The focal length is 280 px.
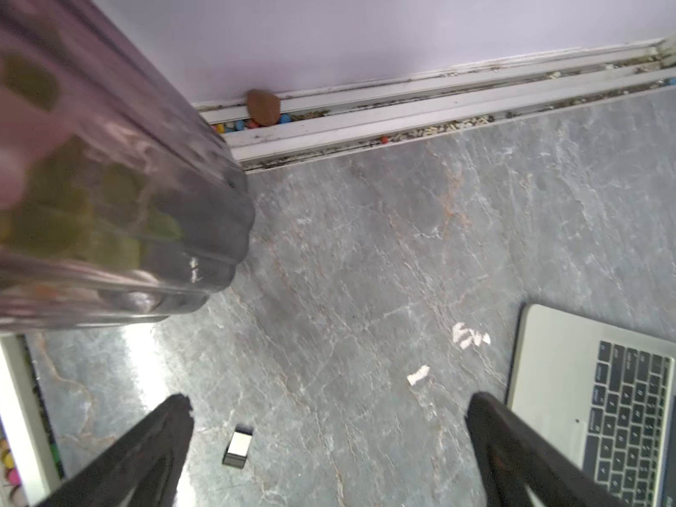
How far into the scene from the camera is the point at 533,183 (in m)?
0.267

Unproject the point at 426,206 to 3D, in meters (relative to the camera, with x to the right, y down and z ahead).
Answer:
(0.070, -0.035, 0.231)

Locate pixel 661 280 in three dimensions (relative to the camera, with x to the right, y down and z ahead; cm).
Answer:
(34.0, 2.6, 31.9)

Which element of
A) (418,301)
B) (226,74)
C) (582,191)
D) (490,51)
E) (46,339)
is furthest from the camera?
(582,191)

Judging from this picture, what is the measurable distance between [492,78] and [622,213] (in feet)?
0.623

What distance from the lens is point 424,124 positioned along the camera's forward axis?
9.14 inches

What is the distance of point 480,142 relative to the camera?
0.817ft

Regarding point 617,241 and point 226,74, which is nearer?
point 226,74

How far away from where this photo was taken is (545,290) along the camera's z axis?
26.8 centimetres

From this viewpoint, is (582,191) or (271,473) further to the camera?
(582,191)

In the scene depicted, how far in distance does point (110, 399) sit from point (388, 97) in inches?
10.60

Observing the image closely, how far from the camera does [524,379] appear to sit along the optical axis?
0.826 ft

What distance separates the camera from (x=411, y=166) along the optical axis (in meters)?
0.228

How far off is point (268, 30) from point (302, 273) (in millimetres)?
145

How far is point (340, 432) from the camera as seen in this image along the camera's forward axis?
0.678ft

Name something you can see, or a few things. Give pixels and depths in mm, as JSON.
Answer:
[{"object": "wireless mouse receiver", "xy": [238, 448], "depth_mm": 183}]

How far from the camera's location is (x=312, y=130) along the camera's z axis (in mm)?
208

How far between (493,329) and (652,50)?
356 millimetres
